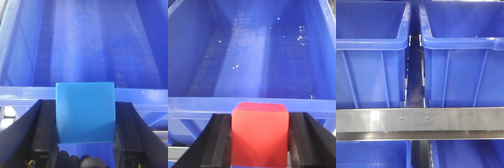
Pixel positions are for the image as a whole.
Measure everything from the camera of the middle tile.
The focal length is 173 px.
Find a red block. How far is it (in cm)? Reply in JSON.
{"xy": [260, 140], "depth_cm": 9.8}
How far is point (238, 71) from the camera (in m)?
0.490
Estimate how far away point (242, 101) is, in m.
0.214
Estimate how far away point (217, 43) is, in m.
0.584
